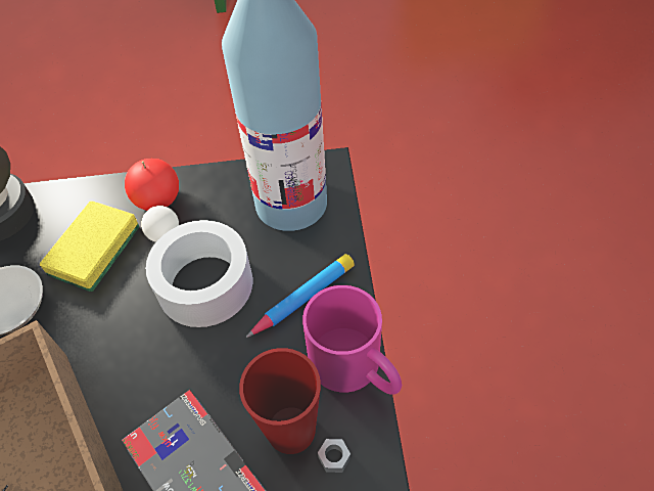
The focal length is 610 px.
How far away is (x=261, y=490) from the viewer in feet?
1.563

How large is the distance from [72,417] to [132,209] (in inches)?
12.05

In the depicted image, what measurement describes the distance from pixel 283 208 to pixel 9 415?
0.354 m

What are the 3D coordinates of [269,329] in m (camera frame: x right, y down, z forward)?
(-0.061, 0.089, 0.642)

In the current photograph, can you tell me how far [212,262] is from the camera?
0.697m

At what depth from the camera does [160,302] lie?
25.00 inches

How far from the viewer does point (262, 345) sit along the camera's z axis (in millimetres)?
632

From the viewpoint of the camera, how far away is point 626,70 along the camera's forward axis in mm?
1964

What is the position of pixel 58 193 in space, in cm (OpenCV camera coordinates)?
(-34.7, -6.7, 77.0)

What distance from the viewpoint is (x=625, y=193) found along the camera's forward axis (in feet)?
5.478

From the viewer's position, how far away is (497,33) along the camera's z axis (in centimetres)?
210.7

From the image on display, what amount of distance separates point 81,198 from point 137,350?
0.795 ft

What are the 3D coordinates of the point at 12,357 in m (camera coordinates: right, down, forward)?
(-0.307, 0.109, 0.580)

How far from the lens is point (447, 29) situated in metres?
2.134

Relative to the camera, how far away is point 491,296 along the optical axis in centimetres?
149.9

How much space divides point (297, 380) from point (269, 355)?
0.046m
